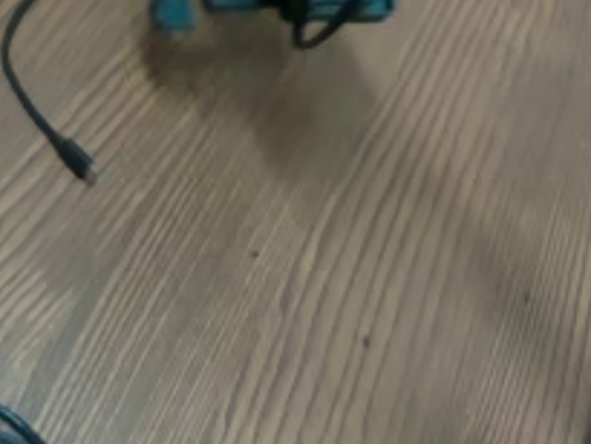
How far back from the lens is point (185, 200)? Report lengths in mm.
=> The camera is 544mm from point (185, 200).
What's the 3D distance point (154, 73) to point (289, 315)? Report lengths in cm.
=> About 18.6cm.
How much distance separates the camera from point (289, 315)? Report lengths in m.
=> Point (289, 315) sits about 0.519m away.
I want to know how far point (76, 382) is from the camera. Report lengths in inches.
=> That's 17.7in.
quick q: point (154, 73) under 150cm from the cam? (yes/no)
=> yes
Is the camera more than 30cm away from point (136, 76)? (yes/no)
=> yes
